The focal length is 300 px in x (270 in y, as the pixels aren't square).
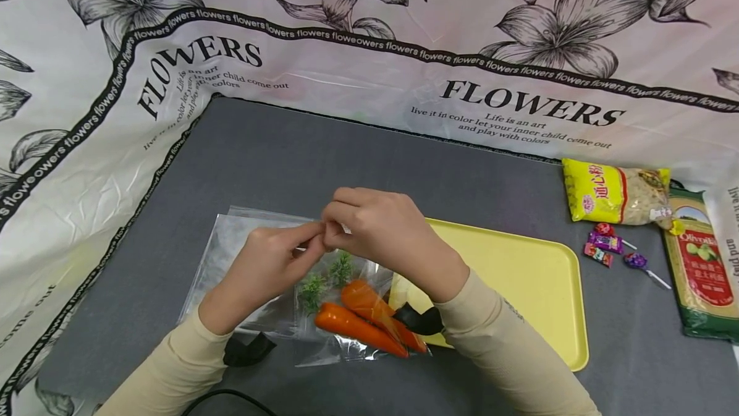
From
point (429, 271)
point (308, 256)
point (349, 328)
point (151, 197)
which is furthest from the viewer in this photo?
point (151, 197)

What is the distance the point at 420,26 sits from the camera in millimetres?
438

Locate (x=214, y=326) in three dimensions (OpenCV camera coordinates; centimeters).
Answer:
(-15.2, 12.9, 28.7)

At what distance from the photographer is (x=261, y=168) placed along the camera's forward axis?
1.855 ft

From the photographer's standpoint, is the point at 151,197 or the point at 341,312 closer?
the point at 341,312

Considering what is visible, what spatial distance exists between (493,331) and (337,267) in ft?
0.70

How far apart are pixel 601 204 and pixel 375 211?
19.60 inches

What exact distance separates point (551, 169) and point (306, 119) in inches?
20.20

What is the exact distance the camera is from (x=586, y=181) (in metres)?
0.57

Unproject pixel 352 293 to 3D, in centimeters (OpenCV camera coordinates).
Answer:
(-2.4, 13.5, 42.5)

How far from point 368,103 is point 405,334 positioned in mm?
461

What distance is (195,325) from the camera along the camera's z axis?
29.1 cm

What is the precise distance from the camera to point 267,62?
21.06 inches

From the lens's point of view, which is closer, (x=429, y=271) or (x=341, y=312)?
(x=429, y=271)

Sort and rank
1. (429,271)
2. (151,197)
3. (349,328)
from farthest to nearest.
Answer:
(151,197), (349,328), (429,271)

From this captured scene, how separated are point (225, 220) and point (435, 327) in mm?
387

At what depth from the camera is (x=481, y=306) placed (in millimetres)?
284

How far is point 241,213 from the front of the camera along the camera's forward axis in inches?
20.34

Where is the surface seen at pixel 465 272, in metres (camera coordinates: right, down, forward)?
(0.095, 0.071, 0.300)

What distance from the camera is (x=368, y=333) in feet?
1.33

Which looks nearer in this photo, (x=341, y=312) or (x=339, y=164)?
(x=341, y=312)

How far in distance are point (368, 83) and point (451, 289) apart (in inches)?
17.02

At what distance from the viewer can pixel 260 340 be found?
0.35m
